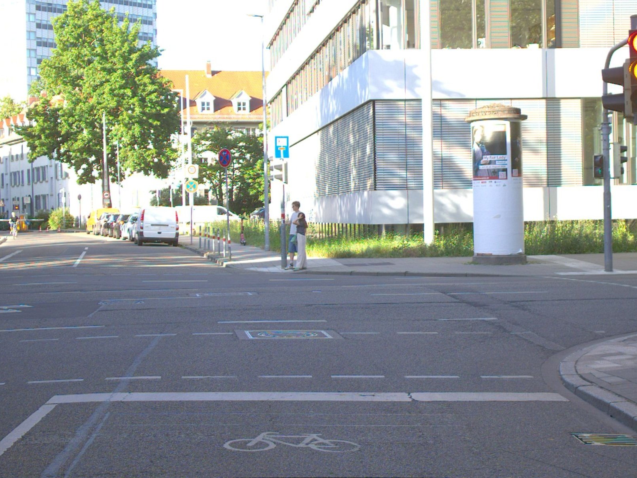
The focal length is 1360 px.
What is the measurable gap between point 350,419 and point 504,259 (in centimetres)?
2629

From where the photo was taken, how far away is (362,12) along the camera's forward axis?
172 ft

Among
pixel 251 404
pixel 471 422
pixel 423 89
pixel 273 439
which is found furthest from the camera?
pixel 423 89

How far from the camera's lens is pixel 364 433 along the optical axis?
966cm

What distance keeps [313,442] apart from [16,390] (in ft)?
12.7

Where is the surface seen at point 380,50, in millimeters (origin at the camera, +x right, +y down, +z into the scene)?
(2119, -6414, 46651)

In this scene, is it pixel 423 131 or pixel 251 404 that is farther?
pixel 423 131

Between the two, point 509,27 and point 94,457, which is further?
point 509,27

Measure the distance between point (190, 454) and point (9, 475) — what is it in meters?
1.20

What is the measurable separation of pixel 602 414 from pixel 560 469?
2532 mm

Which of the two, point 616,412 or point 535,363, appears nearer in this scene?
point 616,412

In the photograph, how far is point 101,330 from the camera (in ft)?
58.4

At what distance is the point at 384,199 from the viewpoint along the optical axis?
46.8 m

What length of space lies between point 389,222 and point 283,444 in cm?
3779

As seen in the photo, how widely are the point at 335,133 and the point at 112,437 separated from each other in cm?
5312

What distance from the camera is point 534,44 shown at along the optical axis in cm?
5294

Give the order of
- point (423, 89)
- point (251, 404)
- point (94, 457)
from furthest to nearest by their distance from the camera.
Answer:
point (423, 89) → point (251, 404) → point (94, 457)

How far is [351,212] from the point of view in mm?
55182

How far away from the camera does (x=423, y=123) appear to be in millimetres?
47107

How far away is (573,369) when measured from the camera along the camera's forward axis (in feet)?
44.3

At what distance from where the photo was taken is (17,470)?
8.25 m

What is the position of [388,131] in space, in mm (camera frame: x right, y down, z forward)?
(2418, -3673, 46919)

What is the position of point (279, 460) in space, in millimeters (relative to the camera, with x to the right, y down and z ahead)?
(-245, 1391, 8644)
